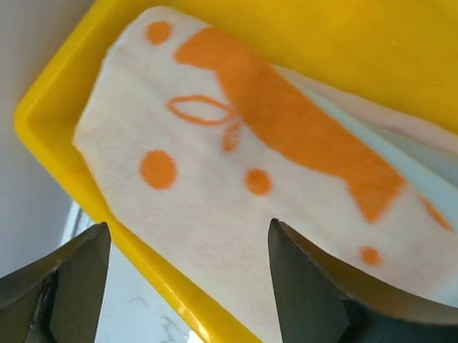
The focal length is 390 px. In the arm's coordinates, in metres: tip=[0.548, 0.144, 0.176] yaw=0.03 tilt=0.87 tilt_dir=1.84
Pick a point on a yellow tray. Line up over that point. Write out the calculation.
Yellow tray: pixel (366, 20)
Spot straight below the gripper: (231, 206)
Offset right in the image ≈ 0.084 m
Offset up in the image ≈ 0.122 m
Image right, in the arm's axes = (cos(yaw), sin(yaw)) = (cos(0.03), sin(0.03)) = (1.000, 0.030)
Image up, in the arm's axes = (-sin(yaw), cos(yaw)) = (-0.030, 1.000)
Move = offset right × image right + offset up × image up = 0.084 × (1.000, 0.030) + 0.122 × (-0.030, 1.000) = (0.080, 0.125) m
New position = tip + move = (0.548, 0.144) + (0.080, 0.125) = (0.628, 0.269) m
Distance to move = √(0.080² + 0.125²) = 0.148 m
Lined up to begin with (within 0.02 m)? 0.148 ≥ 0.02, so no
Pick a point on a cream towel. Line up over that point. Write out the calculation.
Cream towel: pixel (204, 144)
Spot straight below the gripper: (231, 206)
Offset right in the image ≈ -0.016 m
Offset up in the image ≈ 0.038 m
Image right, in the arm's axes = (cos(yaw), sin(yaw)) = (cos(0.03), sin(0.03)) = (1.000, 0.030)
Image up, in the arm's axes = (-sin(yaw), cos(yaw)) = (-0.030, 1.000)
Move = offset right × image right + offset up × image up = -0.016 × (1.000, 0.030) + 0.038 × (-0.030, 1.000) = (-0.017, 0.038) m
New position = tip + move = (0.548, 0.144) + (-0.017, 0.038) = (0.531, 0.182) m
Distance to move = √((-0.017)² + 0.038²) = 0.042 m
Lined up to begin with (within 0.02 m)? 0.042 ≥ 0.02, so no
